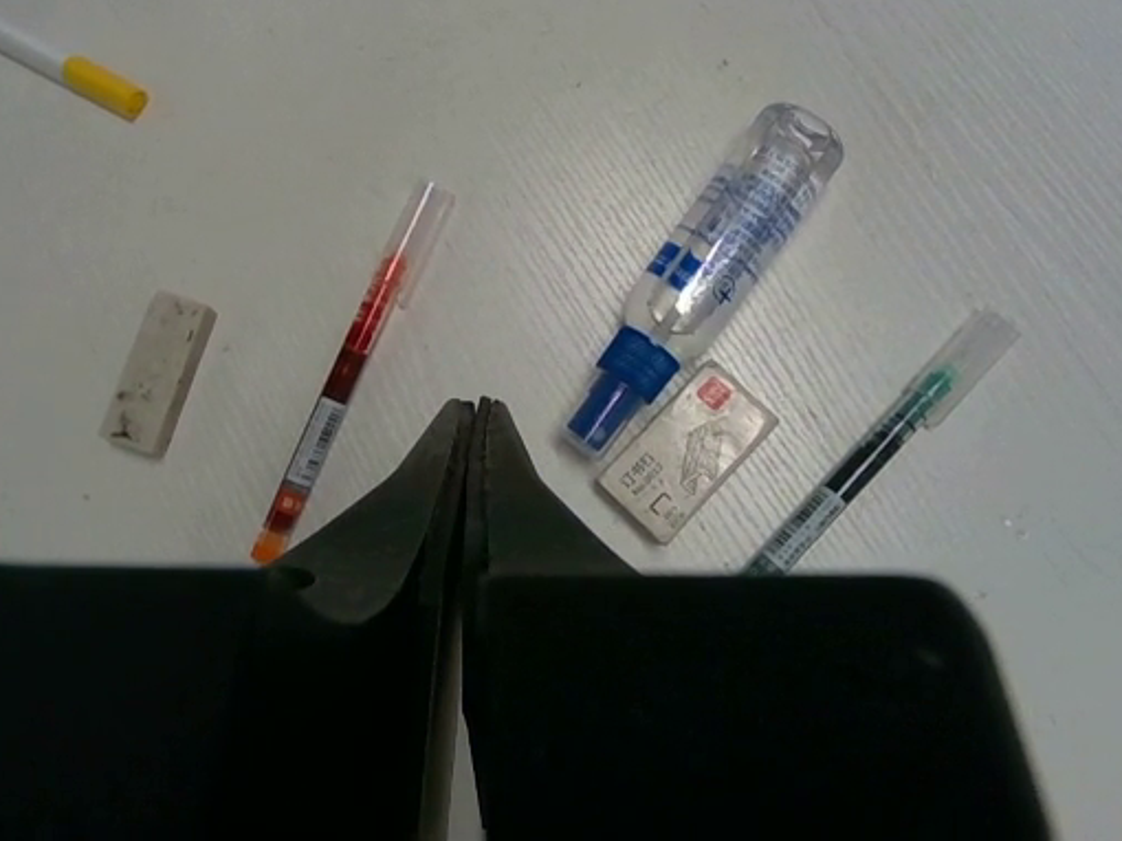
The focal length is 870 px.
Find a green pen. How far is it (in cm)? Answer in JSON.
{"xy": [980, 344], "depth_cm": 28.5}
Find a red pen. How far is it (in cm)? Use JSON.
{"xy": [408, 252], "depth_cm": 30.6}
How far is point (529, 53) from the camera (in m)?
0.318
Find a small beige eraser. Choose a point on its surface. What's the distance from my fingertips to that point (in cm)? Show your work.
Where the fingertips would meet: at (476, 422), depth ≈ 14.9 cm
Small beige eraser: at (163, 362), depth ≈ 29.5 cm
Ahead = object depth - fingertip depth = 29.5 - 14.9 = 14.6 cm
Right of the fingertips ≈ -11.4 cm
Down from the fingertips ≈ -0.4 cm
Straight-line distance = √(ahead² + right² + down²) = √(14.6² + (-11.4)² + (-0.4)²) = 18.5 cm
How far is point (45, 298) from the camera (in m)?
0.313
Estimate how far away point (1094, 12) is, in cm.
30.7
